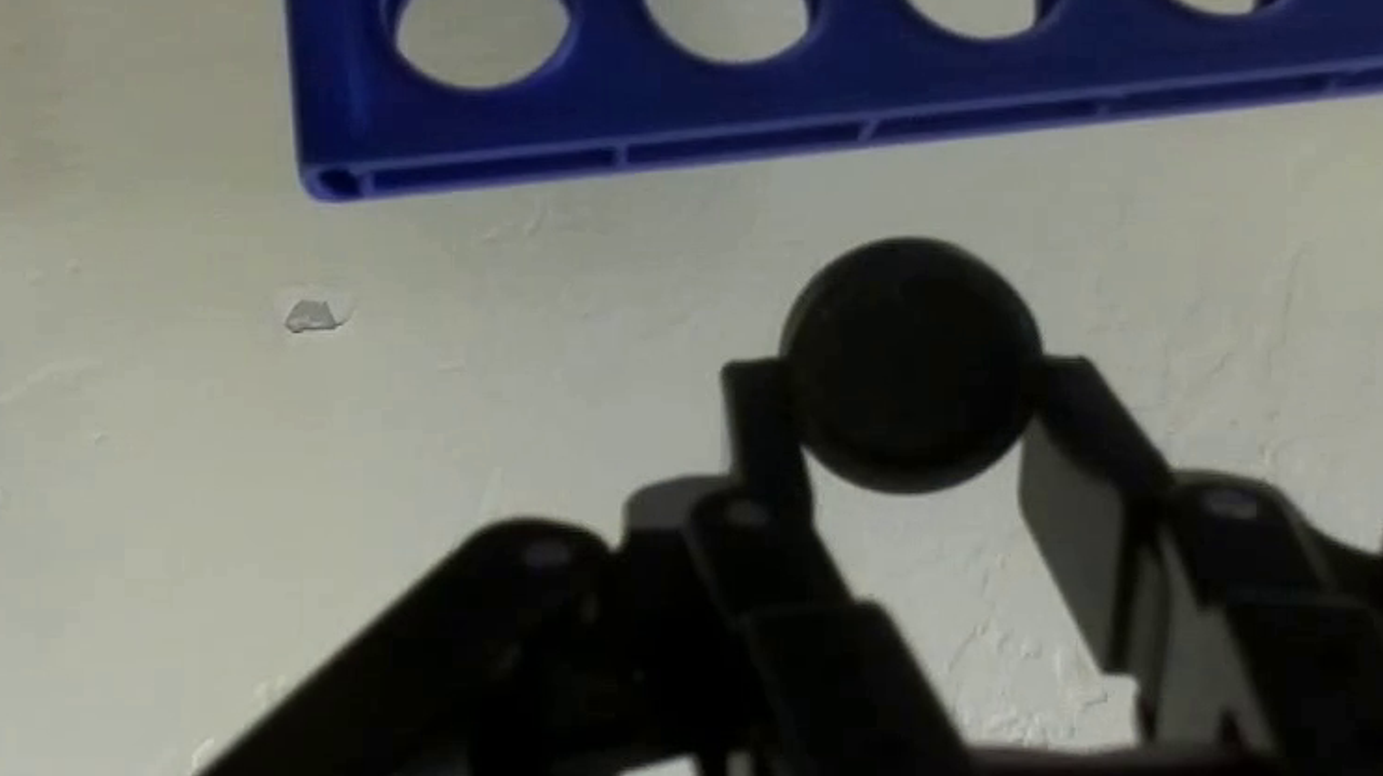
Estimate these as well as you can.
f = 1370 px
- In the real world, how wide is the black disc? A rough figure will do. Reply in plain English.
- It measures about 1 inch.
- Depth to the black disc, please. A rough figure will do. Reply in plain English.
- I'd estimate 6 inches.
